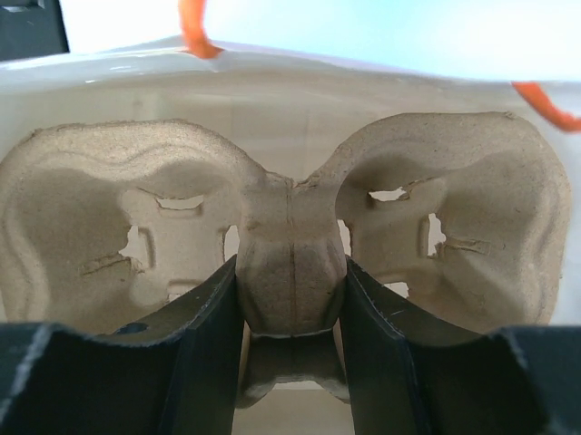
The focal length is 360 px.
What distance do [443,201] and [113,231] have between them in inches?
5.77

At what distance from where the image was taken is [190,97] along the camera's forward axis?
0.29 meters

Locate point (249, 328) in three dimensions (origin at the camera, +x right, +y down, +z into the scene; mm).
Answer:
(-16, 37, 122)

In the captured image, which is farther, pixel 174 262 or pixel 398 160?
pixel 174 262

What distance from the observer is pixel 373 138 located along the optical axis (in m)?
0.11

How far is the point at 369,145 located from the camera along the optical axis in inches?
4.47

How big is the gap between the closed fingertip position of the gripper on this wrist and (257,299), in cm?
4.0

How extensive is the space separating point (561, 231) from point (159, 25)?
1.031ft

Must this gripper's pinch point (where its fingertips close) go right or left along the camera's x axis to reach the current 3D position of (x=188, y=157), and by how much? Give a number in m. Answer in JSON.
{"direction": "left", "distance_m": 0.032}

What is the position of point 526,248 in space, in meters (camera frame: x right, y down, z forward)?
(0.090, 0.011, 0.136)

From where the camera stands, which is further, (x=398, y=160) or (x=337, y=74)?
(x=337, y=74)

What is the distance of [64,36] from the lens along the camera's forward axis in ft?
0.93

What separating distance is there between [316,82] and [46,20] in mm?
219

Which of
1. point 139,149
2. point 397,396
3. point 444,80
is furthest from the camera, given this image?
point 444,80

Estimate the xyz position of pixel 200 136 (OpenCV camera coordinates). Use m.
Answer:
(-0.029, -0.026, 0.109)

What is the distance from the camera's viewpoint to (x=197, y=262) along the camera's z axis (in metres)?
0.16

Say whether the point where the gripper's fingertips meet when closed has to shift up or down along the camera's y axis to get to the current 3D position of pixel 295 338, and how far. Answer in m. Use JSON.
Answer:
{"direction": "down", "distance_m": 0.023}

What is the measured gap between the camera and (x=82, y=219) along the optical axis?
5.43 inches

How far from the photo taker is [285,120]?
29.3 centimetres

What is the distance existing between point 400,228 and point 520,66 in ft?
0.93

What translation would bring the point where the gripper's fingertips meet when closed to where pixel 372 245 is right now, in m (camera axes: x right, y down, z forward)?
(0.038, -0.005, 0.017)

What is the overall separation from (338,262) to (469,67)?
12.25 inches

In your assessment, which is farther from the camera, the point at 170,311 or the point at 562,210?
the point at 562,210

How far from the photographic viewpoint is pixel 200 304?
0.09 meters

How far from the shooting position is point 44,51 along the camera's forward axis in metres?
0.28

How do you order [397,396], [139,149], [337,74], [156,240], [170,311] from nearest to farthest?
[397,396]
[170,311]
[139,149]
[156,240]
[337,74]

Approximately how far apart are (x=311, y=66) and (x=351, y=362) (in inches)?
10.27
